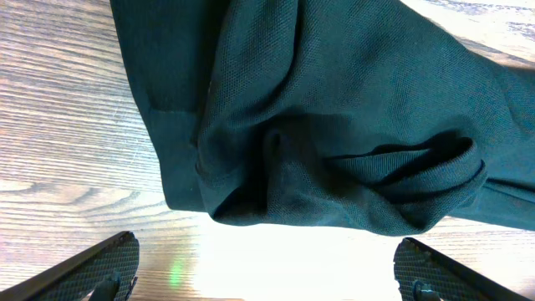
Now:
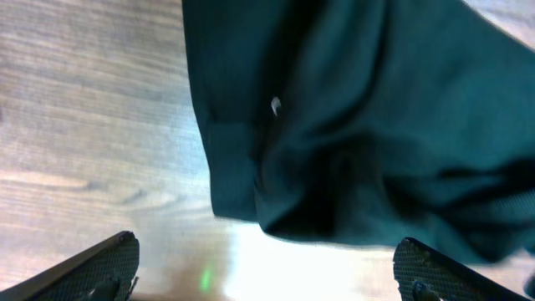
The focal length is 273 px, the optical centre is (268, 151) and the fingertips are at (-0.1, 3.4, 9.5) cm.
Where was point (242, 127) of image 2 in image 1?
[183, 116]
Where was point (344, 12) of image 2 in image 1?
out of view
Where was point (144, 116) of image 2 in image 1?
[83, 110]
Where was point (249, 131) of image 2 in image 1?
[190, 119]
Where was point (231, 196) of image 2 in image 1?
[180, 185]
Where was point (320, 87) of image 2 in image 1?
[242, 66]
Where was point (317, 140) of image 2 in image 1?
[249, 121]
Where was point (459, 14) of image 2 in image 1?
out of view
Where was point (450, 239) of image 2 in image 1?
[383, 212]
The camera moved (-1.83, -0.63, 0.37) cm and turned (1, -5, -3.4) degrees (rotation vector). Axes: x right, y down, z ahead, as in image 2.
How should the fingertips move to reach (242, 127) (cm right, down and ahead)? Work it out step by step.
Match in image 1: (183, 116)
Lens distortion: small
Without the rotation = (183, 116) rotated by (-1, 5, 3.4) degrees = (211, 117)
Shift in x = 211 − 242 = -31 px
Pixels from centre = 211 − 268 = -57 px
Depth = (focal length × move right − pixels from centre × move ahead) ÷ shift = (273 × (-1.83) − (-57) × 0.37) ÷ (-31) = (-499.59 − (-21.09)) ÷ (-31) = -478.5 ÷ (-31) = 15.4 cm
Right of the camera = (x − centre x) × depth ÷ focal length = (242 − 268) × 15.4 ÷ 273 = -1.5 cm
Down from the camera = (y − centre y) × depth ÷ focal length = (127 − 151) × 15.4 ÷ 273 = -1.4 cm
Offset = (right, down, depth) − fingertips = (-1.5, -1.4, 15.4) − (-0.1, 3.4, 9.5) = (-1.4, -4.8, 5.9) cm
Between the fingers? no
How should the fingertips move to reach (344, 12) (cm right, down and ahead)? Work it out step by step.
Match in image 1: out of view, so can't triangulate
Depth by eye ≈ 9.9 cm
Right of the camera = (x − centre x) × depth ÷ focal length = (344 − 268) × 9.9 ÷ 273 = 2.8 cm
Down from the camera = (y − centre y) × depth ÷ focal length = (12 − 151) × 9.9 ÷ 273 = -5.0 cm
Offset = (right, down, depth) − fingertips = (2.8, -5.0, 9.9) − (-0.1, 3.4, 9.5) = (2.9, -8.4, 0.4) cm
Between the fingers? no
